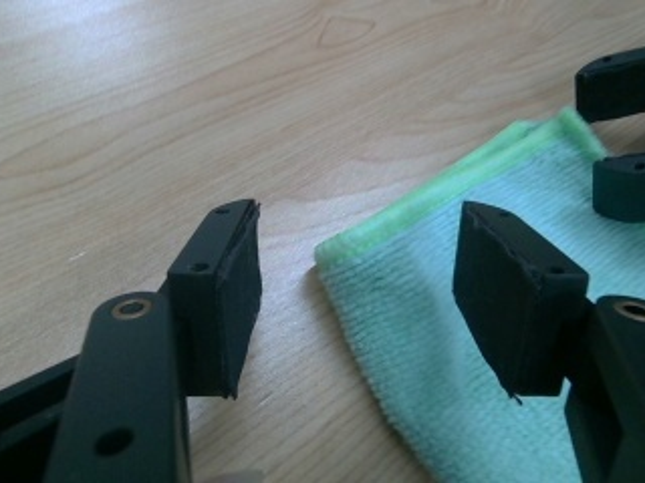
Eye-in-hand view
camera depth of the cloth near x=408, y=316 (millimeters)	108
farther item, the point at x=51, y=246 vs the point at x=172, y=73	point at x=172, y=73
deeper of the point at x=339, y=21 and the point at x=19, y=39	point at x=339, y=21
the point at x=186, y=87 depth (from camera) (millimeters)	155
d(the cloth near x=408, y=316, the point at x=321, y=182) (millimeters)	59
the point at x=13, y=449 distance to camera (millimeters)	61
